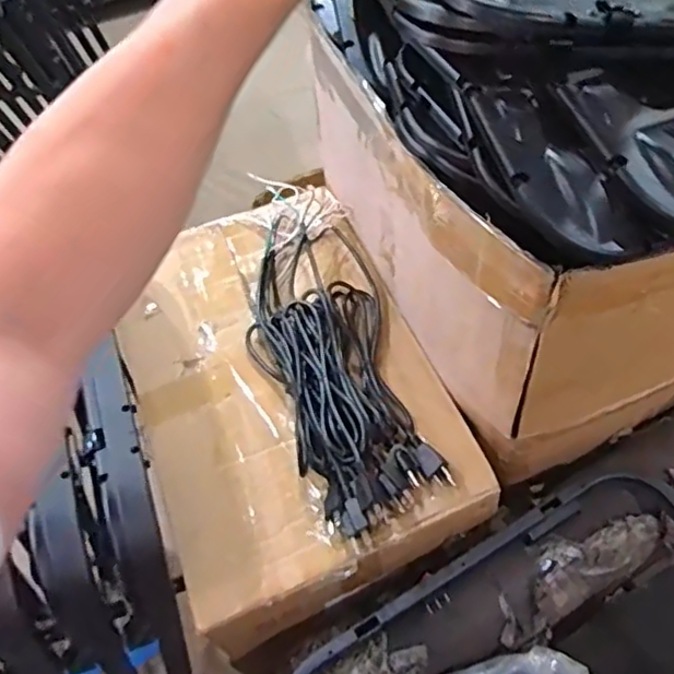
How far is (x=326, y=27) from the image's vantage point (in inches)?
29.55

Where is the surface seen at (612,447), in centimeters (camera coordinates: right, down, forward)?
(34.7, 13.9, 80.6)

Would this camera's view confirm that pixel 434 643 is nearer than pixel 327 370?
Yes

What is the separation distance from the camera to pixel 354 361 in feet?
2.703

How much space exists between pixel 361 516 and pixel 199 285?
0.416 metres

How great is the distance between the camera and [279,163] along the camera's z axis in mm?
2597

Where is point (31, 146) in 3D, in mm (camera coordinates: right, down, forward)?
(-155, -97, 345)

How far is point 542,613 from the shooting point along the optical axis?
0.709 metres

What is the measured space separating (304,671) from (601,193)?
52.0 cm

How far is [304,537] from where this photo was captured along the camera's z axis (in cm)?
69.7

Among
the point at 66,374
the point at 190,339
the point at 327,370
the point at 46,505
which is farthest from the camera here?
the point at 190,339

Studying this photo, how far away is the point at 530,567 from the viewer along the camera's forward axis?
0.709m

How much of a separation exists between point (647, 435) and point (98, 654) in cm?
67.8

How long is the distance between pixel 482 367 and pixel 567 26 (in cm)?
32.8

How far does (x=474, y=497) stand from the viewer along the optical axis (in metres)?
0.696

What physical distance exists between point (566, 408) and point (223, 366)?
0.420 meters

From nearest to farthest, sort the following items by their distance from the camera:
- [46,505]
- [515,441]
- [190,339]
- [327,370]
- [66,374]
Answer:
[66,374], [46,505], [515,441], [327,370], [190,339]

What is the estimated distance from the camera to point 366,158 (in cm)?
76.2

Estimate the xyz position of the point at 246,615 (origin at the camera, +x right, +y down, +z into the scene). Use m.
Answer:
(-0.088, 0.274, 0.662)

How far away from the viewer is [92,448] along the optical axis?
0.657 meters

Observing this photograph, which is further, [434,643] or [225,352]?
[225,352]

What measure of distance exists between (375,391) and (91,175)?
1.660 ft

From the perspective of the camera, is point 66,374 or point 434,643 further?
point 434,643
